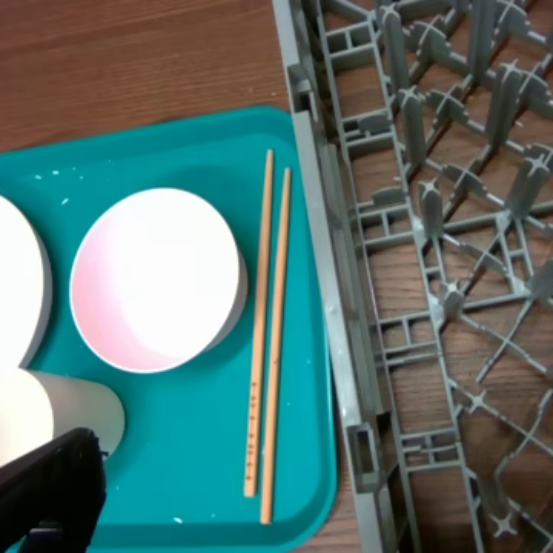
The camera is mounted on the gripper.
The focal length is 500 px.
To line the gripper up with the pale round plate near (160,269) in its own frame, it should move 5.1 inches to the left and 3.0 inches down.
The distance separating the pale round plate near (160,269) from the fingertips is 11.7 inches.
